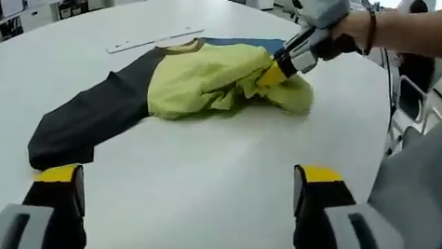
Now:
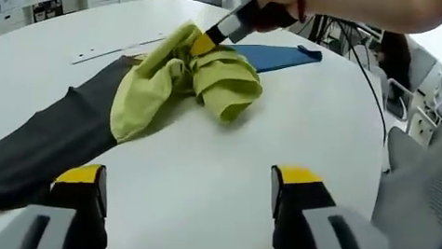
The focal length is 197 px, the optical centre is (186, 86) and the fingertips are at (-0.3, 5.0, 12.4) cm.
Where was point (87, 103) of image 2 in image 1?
[126, 84]
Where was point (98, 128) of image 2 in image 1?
[135, 105]
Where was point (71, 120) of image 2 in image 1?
[110, 98]
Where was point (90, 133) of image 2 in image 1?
[128, 109]
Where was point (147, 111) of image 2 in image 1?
[185, 96]
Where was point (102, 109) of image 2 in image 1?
[140, 90]
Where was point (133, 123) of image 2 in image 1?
[170, 105]
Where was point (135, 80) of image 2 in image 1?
[170, 69]
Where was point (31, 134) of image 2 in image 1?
[75, 109]
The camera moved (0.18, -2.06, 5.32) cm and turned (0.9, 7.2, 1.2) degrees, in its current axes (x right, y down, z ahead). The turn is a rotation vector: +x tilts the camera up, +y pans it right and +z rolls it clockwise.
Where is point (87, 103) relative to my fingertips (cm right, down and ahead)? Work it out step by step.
Match in image 1: (126, 84)
Lens distortion: too large to triangulate
Depth by eye ≈ 27.0 cm
Right of the camera ≈ -14.9 cm
Down from the camera ≈ 2.5 cm
Offset = (right, down, depth) - fingertips = (-14.9, 2.5, 27.0) - (-0.3, 5.0, 12.4) = (-14.6, -2.5, 14.6) cm
Between the fingers? no
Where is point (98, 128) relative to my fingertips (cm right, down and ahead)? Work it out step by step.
Match in image 1: (135, 105)
Lens distortion: too large to triangulate
Depth by eye ≈ 23.4 cm
Right of the camera ≈ -11.5 cm
Down from the camera ≈ 5.4 cm
Offset = (right, down, depth) - fingertips = (-11.5, 5.4, 23.4) - (-0.3, 5.0, 12.4) = (-11.2, 0.4, 11.0) cm
Between the fingers? no
